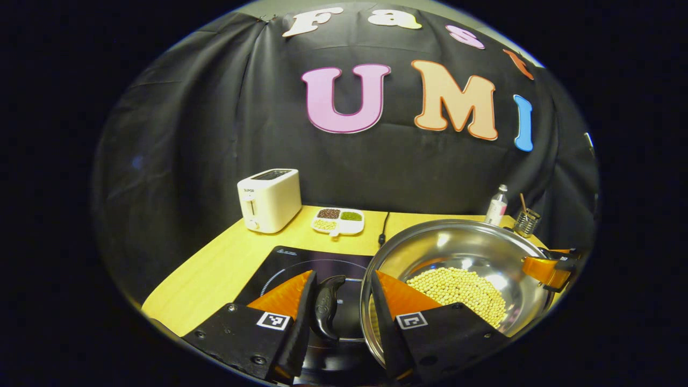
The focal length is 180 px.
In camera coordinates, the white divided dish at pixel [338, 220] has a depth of 19in.
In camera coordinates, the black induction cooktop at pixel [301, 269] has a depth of 10in.
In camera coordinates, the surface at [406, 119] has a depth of 18in.
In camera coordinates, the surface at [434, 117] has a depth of 17in.
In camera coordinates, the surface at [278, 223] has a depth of 17in.
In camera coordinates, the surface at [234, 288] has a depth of 9in.
